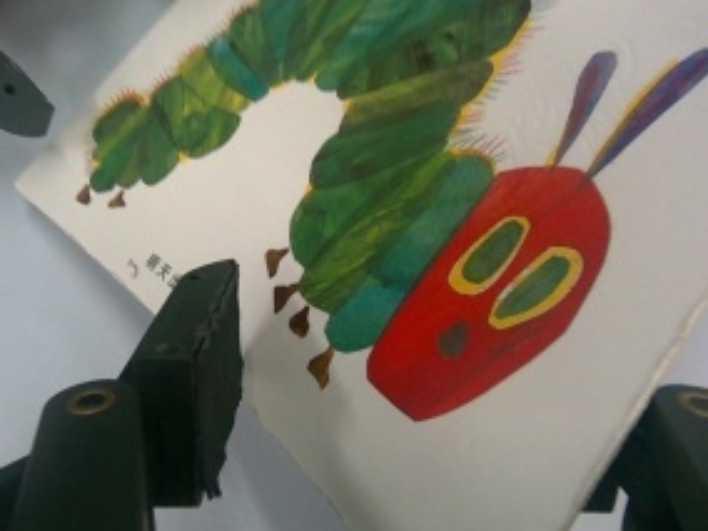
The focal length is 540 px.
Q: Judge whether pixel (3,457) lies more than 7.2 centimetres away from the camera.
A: Yes.
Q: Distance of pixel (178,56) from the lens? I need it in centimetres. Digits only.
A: 17.3
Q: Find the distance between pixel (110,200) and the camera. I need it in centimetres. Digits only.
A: 15.9
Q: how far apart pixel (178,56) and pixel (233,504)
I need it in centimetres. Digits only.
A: 13.7
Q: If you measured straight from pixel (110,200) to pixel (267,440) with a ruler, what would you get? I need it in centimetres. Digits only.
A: 8.5
